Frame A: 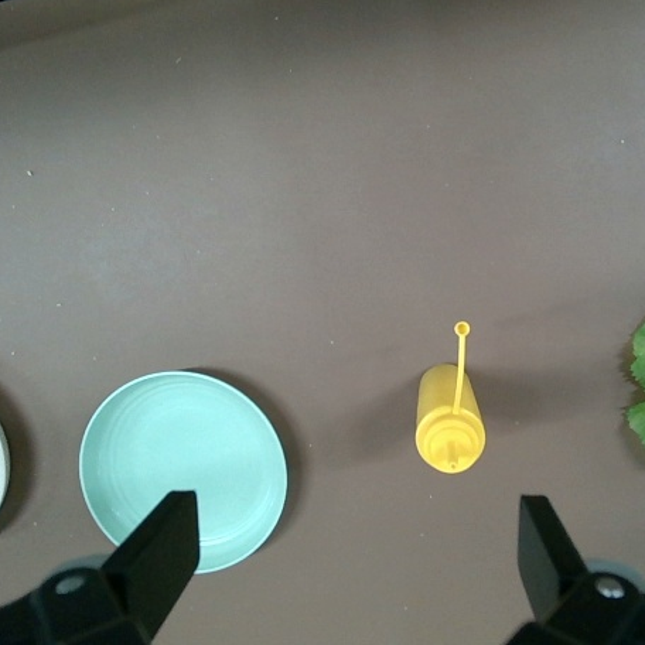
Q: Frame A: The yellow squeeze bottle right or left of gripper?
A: Right.
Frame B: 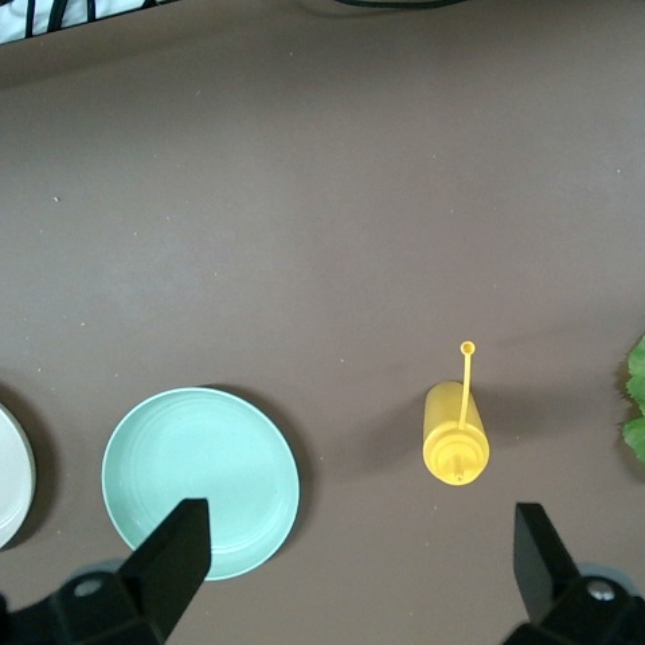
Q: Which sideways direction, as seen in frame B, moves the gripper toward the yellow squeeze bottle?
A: Right.
